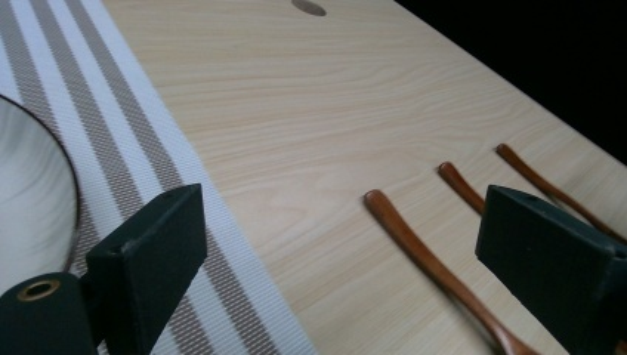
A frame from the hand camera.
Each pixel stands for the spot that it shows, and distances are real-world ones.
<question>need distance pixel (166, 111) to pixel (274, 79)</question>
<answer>Around 10.3 centimetres</answer>
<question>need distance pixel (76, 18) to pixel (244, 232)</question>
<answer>Around 22.9 centimetres</answer>
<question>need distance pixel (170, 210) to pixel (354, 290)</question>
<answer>Around 12.1 centimetres</answer>
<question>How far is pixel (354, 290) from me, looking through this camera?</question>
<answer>Around 17.0 centimetres</answer>
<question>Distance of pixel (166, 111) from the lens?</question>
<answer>Around 21.3 centimetres</answer>
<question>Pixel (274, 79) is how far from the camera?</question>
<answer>Around 28.3 centimetres</answer>
